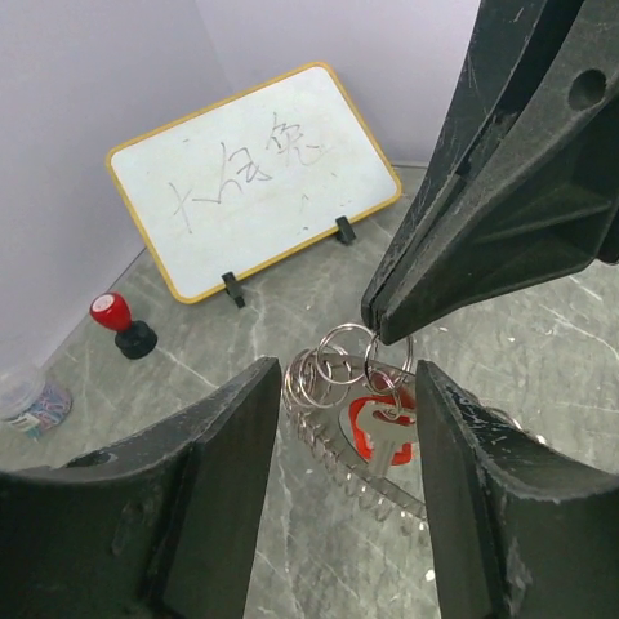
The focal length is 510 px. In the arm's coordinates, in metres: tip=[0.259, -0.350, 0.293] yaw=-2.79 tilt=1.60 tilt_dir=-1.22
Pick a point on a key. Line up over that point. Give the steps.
Key: pixel (387, 432)
Spot straight below the gripper: (377, 393)
Error right in the image ≈ 0.001 m
Error up in the image ≈ -0.004 m
Image right, in the arm's axes = (cos(yaw), sin(yaw)) = (cos(-2.79), sin(-2.79)) = (-0.939, -0.344)
Image up, in the arm's axes = (-sin(yaw), cos(yaw)) = (0.344, -0.939)
Move = error right × image right + error up × image up = 0.001 × (-0.939, -0.344) + (-0.004) × (0.344, -0.939) = (-0.002, 0.003) m
Target = tip + move = (0.259, -0.350) + (-0.002, 0.003) = (0.257, -0.347) m
Distance to move = √((-0.002)² + 0.003²) = 0.004 m
Lined up before moving (within 0.02 m)? 0.004 < 0.02, so yes
